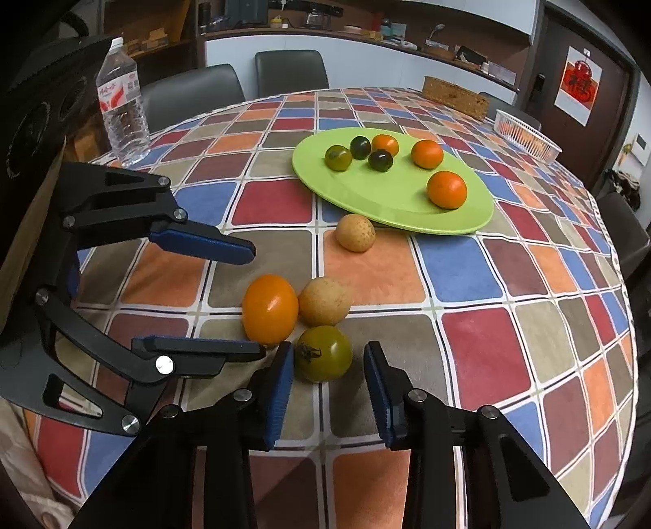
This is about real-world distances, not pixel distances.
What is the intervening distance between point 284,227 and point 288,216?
1.4 centimetres

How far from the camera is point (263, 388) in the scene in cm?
8.2

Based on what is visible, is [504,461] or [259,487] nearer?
[504,461]

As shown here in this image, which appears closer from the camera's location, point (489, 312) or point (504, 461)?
point (504, 461)

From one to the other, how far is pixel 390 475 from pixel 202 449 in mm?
96

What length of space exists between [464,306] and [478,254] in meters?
0.07

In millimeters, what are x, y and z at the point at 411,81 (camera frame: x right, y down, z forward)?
(654, -1578, 1449)

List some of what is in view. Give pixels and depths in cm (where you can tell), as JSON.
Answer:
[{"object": "green plate", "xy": [391, 204], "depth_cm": 21.6}, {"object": "wicker box", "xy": [456, 102], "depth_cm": 64.9}, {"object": "white basket", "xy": [525, 136]}, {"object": "orange fruit", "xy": [269, 308], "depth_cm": 11.8}, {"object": "green tomato", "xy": [324, 353], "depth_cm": 11.0}, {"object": "water bottle", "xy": [122, 106]}]

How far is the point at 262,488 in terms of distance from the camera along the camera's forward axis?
87 millimetres

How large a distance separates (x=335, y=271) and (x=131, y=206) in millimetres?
132

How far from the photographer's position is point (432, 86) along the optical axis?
66.3 cm

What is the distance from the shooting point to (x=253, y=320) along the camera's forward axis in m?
0.12

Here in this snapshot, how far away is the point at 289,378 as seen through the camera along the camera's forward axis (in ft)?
0.34

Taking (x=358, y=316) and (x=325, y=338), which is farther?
(x=358, y=316)

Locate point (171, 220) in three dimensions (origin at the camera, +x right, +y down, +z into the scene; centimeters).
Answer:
(-7.9, -3.0, 10.5)

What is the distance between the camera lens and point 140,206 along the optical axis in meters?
0.09

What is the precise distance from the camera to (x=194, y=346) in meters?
0.09

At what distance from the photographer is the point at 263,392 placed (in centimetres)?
7.9
